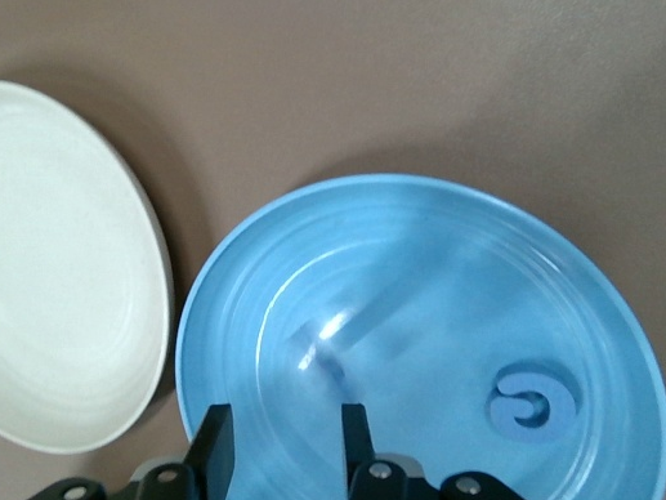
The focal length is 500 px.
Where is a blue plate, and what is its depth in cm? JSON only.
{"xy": [443, 246], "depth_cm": 19.9}
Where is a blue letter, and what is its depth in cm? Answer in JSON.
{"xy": [532, 405], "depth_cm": 19.7}
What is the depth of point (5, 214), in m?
0.28
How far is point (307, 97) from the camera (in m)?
0.22
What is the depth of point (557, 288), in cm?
18.4
